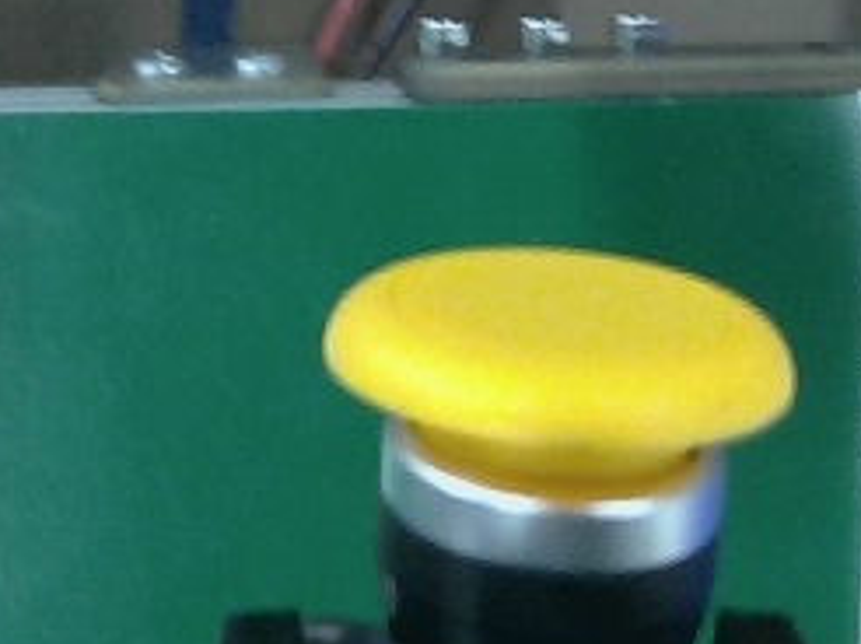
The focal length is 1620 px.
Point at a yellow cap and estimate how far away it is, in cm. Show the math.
Pixel: (568, 372)
Opposite edges: (334, 372), (792, 372)
Size in pixels = 792 - 334 = 458 px
Actual size ~ 4.3 cm
Distance from the camera = focal length * actual size / size in pixels = 1620 * 4.3 / 458 = 15.2 cm
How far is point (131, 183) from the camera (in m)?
0.232
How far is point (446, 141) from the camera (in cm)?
23.1
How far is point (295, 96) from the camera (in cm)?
23.3
